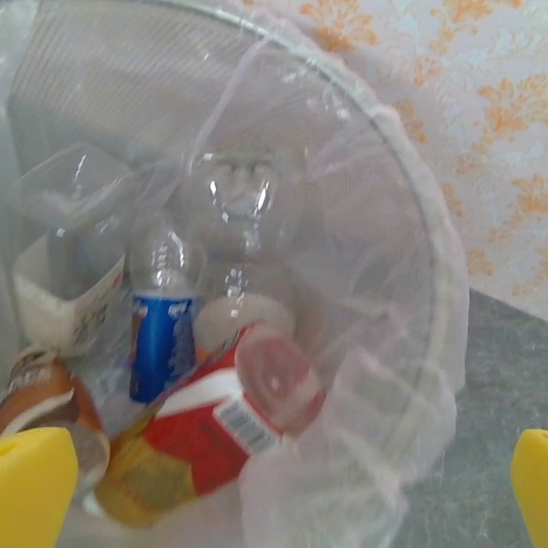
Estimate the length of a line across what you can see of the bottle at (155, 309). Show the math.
Actual size ~ 4.2 cm
Edges: (133, 309), (193, 309)
Apparent size = 193 - 133 = 60 px
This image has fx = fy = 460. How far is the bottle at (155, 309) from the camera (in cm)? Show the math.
Distance from the camera = focal length * actual size / apparent size = 460 * 4.2 / 60 = 32.2 cm
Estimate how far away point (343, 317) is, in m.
0.24
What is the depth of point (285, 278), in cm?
27.6
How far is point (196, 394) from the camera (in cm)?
22.2
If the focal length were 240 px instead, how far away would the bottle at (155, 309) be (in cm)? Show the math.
Distance from the camera = focal length * actual size / apparent size = 240 * 4.2 / 60 = 16.8 cm
